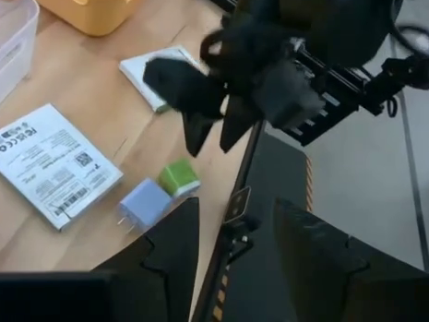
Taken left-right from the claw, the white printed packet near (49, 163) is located 6.5 inches left.
